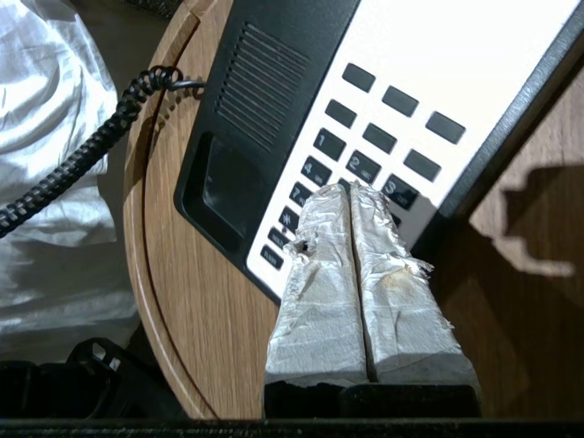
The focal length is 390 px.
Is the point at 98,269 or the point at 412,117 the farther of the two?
the point at 98,269

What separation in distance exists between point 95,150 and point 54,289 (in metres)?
0.42

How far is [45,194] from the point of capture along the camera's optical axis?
0.27m

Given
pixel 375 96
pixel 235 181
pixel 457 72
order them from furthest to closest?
pixel 235 181
pixel 375 96
pixel 457 72

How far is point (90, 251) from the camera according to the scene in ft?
1.97

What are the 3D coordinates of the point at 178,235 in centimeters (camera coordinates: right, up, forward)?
(-8.8, -1.3, 30.9)

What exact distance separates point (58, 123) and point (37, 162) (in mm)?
48

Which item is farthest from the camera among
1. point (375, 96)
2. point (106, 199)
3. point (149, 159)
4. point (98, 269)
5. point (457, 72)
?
point (98, 269)

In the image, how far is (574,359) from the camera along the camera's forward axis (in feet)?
0.54

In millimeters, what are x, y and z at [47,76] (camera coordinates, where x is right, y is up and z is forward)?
(-236, 137, 387)

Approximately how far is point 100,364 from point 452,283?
601 millimetres

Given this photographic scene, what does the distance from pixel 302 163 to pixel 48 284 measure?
1.794 ft

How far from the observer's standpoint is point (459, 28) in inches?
5.55

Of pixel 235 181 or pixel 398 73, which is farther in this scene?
pixel 235 181

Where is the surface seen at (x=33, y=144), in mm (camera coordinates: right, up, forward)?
(-271, 78, 423)

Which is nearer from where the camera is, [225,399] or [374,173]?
[374,173]

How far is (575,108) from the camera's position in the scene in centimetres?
14.8

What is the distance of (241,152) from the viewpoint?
0.21 meters

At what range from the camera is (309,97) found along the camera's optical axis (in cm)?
18.3

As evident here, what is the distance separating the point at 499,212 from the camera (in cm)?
17.2

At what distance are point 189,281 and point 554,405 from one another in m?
0.24

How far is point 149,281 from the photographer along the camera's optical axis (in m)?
0.33

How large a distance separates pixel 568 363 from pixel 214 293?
220 mm
